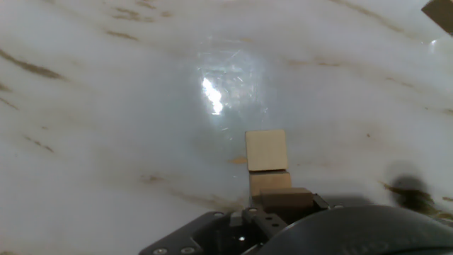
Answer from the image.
Side to side, the width of the small tan block at 265,141 is about 29 mm.
Measured from the camera, the small tan block at 265,141 is 236 mm away.
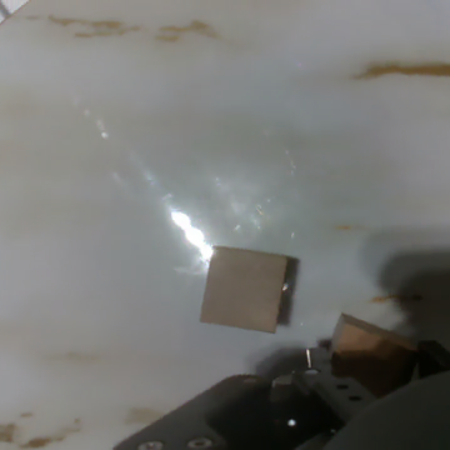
Measured from the camera, the small tan block at 244,273 is 211 mm away.
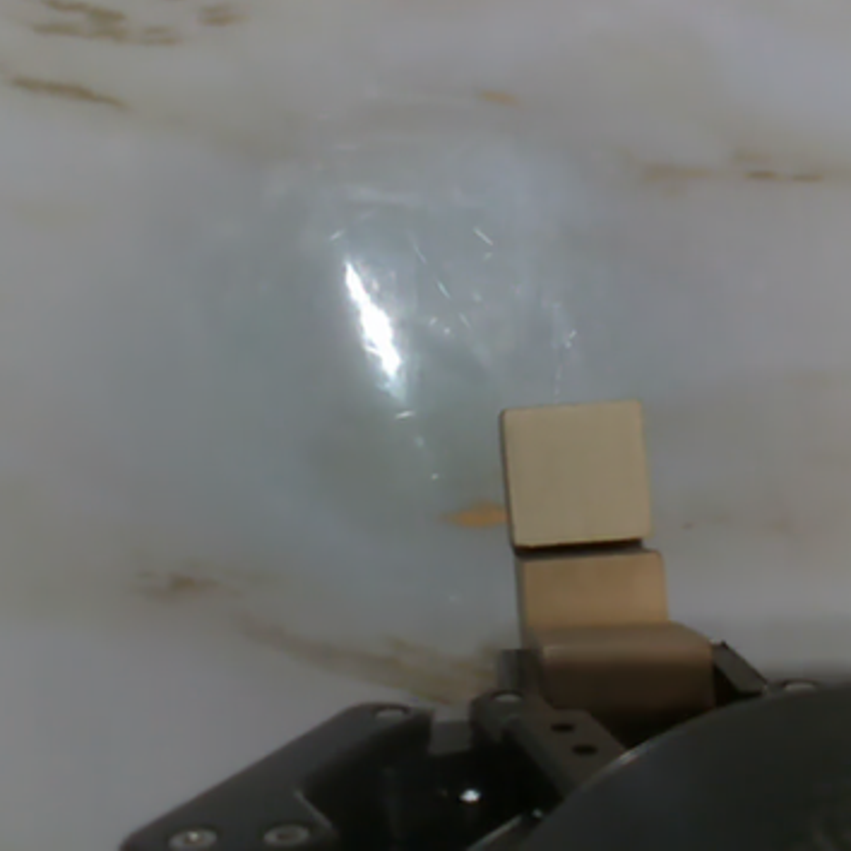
Measured from the camera, the small tan block at 575,455 is 231 mm away.
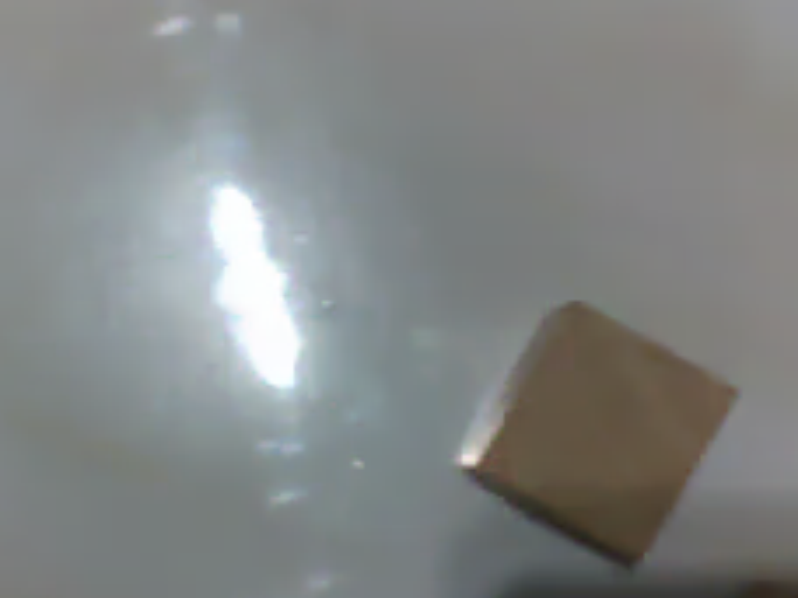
Measured from the camera, the small tan block at 593,435 is 236 mm away.
